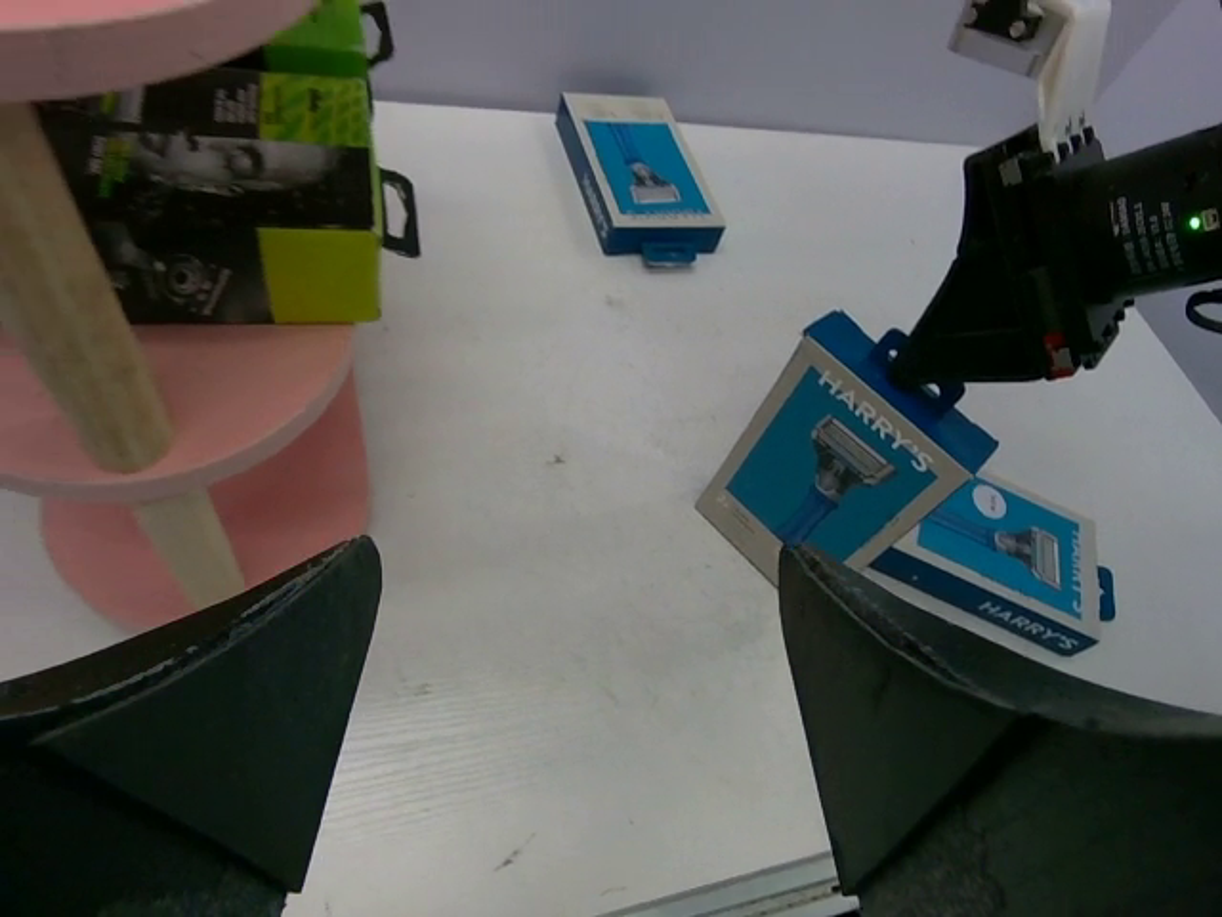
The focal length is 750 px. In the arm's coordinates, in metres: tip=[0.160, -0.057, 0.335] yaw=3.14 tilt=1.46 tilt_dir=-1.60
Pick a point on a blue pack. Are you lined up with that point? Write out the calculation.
Blue pack: at (842, 459)
Spot straight below the gripper: (464, 806)
Gap right in the image ≈ 0.186 m
Gap up in the image ≈ 0.174 m
Image right, in the arm's axes = (cos(yaw), sin(yaw)) = (cos(3.14), sin(3.14)) = (-1.000, 0.002)
Image up, in the arm's axes = (-sin(yaw), cos(yaw)) = (-0.002, -1.000)
Move = gap right × image right + gap up × image up = 0.186 × (-1.000, 0.002) + 0.174 × (-0.002, -1.000) = (-0.186, -0.174) m
Goal = tip + move = (0.160, -0.057) + (-0.186, -0.174) = (-0.026, -0.231) m
Length of the move = √((-0.186)² + (-0.174)²) = 0.255 m
Lined up (within 0.02 m)? 0.255 ≥ 0.02, so no
